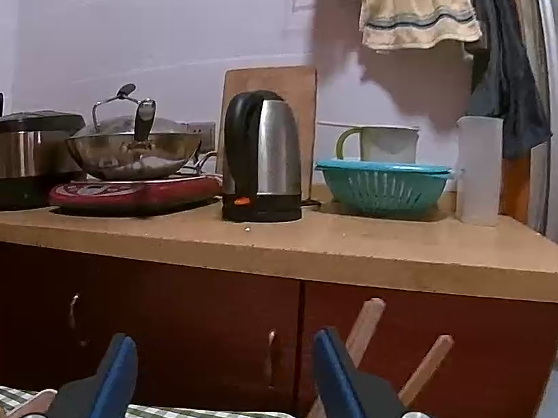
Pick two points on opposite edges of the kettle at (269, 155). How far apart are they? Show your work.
Real span: about 13.7 cm
Endpoints: (224, 155), (299, 155)
Apparent span = 299 - 224 = 75 px
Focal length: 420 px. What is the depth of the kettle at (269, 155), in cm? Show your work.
Depth = focal length * real span / apparent span = 420 * 13.7 / 75 = 76.7 cm
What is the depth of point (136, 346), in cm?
68.3
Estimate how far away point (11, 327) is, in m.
0.826
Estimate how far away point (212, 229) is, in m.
0.666
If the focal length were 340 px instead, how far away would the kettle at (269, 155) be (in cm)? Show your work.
Depth = focal length * real span / apparent span = 340 * 13.7 / 75 = 62.1 cm
